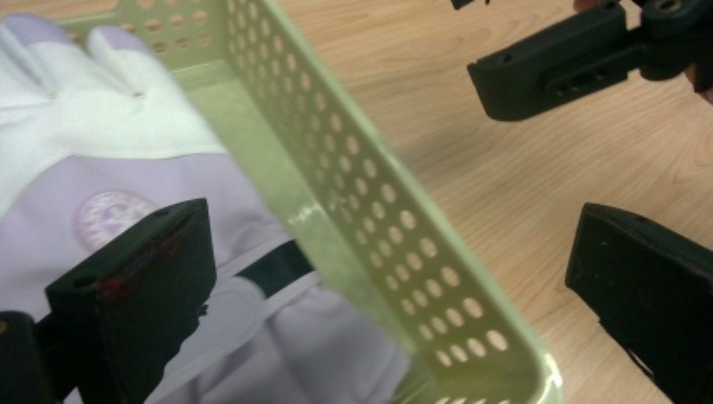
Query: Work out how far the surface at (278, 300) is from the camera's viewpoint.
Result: approx. 138 millimeters
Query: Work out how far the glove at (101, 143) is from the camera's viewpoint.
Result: approx. 144 millimeters
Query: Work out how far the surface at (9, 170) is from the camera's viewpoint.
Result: approx. 128 millimeters
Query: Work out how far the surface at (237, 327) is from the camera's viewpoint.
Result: approx. 131 millimeters
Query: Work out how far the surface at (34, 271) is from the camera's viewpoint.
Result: approx. 125 millimeters
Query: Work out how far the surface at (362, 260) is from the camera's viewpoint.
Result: approx. 213 millimeters
